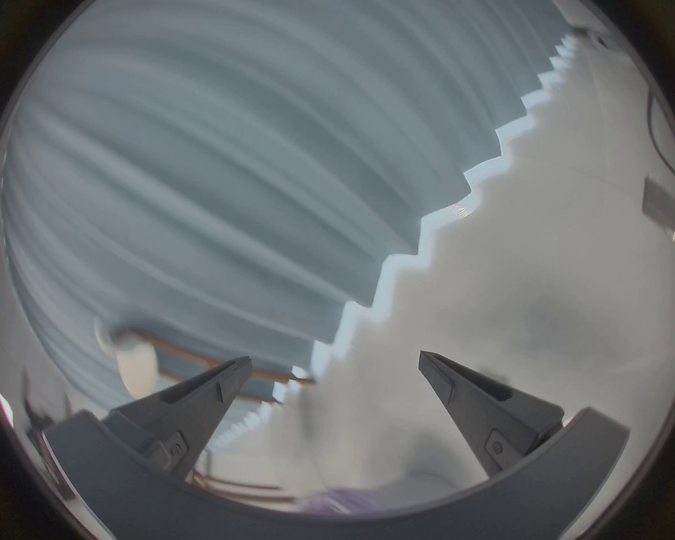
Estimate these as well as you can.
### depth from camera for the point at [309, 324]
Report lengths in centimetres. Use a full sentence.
The distance from the camera to the point at [309, 324] is 57.6 cm.

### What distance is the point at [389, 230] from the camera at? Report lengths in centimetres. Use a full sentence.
From the lens, the point at [389, 230] is about 44.8 cm away.

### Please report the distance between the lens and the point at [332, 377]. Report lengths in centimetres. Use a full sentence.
The estimated depth of the point at [332, 377] from the camera is 60.3 cm.

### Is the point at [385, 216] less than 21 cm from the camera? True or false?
False.

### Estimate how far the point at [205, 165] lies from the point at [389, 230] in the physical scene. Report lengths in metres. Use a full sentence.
In the real scene, the point at [389, 230] and the point at [205, 165] are separated by 0.465 m, point to point.

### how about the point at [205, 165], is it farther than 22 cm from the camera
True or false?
True.

